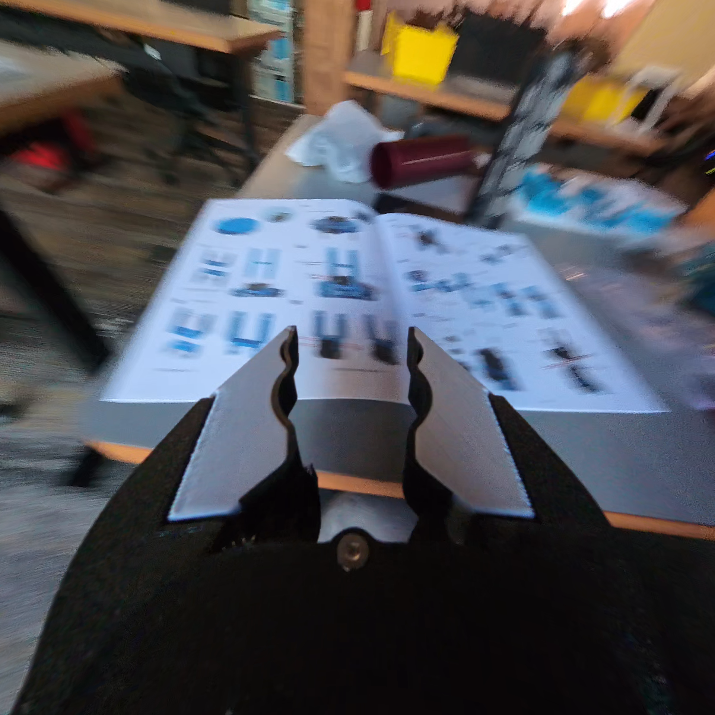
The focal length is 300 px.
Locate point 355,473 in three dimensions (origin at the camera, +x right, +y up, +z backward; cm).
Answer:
(-0.1, -7.1, -18.3)

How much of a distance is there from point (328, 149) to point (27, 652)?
3.668 ft

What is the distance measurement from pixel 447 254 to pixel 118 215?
1937mm

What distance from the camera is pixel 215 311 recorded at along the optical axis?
0.245m

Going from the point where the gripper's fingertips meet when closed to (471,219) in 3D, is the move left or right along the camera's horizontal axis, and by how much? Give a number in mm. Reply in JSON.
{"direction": "right", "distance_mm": 164}

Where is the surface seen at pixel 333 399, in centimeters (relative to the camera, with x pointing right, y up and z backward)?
(-1.7, -2.9, -20.7)

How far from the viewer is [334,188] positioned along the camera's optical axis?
433 mm

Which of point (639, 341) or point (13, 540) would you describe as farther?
point (13, 540)

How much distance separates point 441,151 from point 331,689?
22.84 inches

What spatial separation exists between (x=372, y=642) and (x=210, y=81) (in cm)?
245.0

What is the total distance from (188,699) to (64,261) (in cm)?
185.0

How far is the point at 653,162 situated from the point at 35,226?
467.9 centimetres

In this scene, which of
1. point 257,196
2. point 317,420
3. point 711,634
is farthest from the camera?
point 257,196

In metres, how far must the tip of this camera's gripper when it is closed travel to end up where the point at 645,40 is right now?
1.610

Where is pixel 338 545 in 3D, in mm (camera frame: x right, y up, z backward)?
(-3, -33, -52)

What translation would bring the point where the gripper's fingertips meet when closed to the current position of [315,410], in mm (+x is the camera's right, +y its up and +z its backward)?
(-28, -51, -52)

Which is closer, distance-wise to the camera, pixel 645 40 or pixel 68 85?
pixel 68 85

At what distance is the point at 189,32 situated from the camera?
40.30 inches

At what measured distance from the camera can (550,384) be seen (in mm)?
254

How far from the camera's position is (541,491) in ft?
0.215

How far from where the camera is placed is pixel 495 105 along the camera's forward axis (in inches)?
43.02

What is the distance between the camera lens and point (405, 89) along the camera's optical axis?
3.499ft

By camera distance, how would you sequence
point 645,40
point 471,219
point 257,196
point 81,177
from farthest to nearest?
point 81,177 → point 645,40 → point 471,219 → point 257,196

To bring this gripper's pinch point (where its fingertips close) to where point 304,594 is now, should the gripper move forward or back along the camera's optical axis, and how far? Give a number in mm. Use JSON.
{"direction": "back", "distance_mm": 106}

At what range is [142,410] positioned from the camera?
188 mm

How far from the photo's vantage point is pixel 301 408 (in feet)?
0.665
